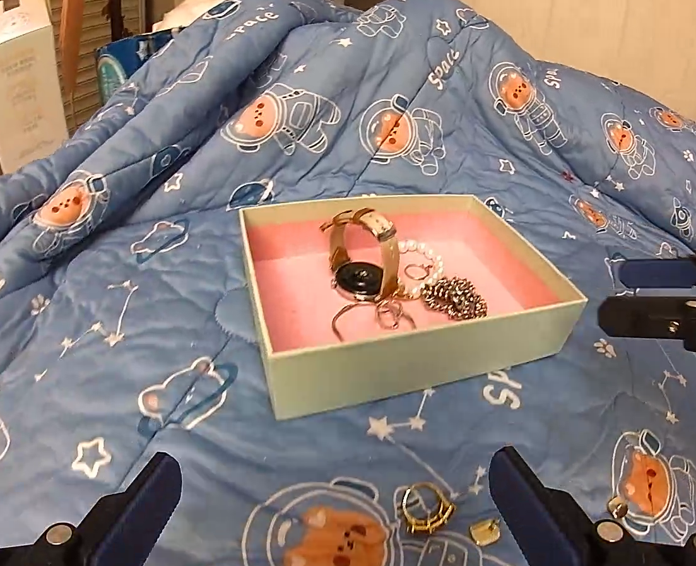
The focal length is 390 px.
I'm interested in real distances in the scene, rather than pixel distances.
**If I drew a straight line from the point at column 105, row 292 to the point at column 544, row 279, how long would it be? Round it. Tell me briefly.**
Somewhere around 31 cm.

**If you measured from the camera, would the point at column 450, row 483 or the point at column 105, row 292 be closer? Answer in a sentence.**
The point at column 450, row 483 is nearer.

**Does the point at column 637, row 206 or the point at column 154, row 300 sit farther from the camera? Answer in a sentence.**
The point at column 637, row 206 is the farther one.

